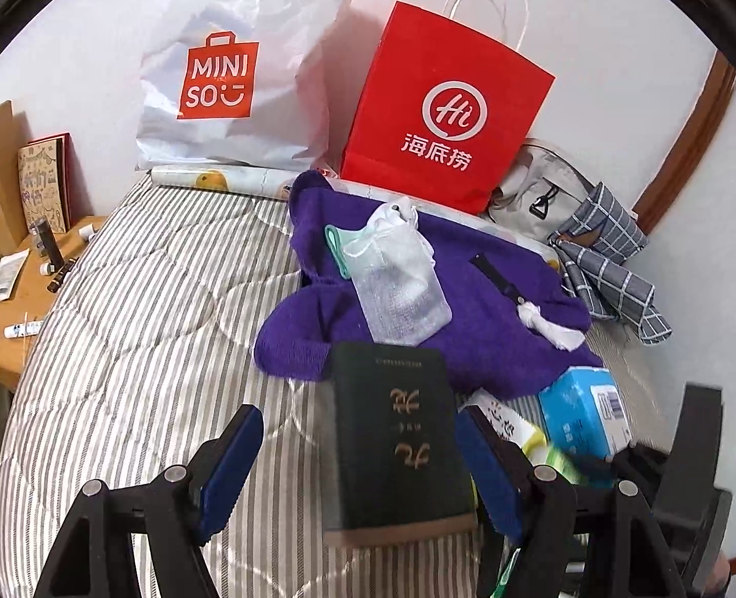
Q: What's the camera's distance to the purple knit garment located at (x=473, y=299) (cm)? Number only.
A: 34.7
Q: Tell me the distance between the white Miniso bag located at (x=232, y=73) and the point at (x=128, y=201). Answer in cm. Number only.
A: 19.5
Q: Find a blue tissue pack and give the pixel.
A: (x=581, y=412)
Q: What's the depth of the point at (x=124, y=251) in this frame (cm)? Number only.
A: 24.8
